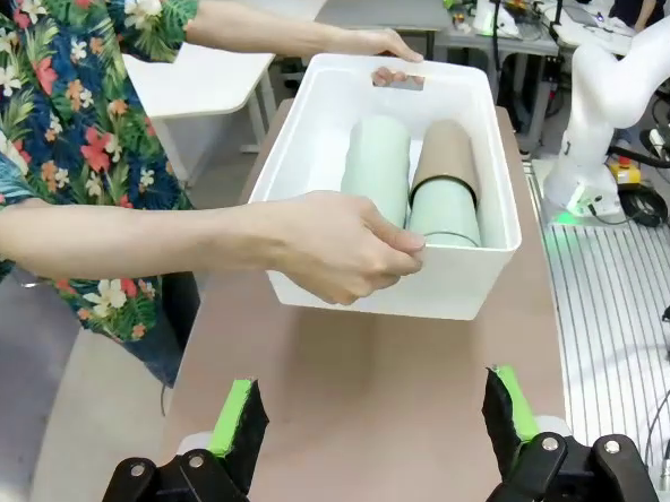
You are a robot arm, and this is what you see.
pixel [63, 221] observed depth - 32.6 centimetres
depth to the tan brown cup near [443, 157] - 49.7 centimetres
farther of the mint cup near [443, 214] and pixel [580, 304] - pixel [580, 304]
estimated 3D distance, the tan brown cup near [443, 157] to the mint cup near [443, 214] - 10.3 centimetres
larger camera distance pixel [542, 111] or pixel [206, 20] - pixel [542, 111]
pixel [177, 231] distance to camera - 31.9 centimetres
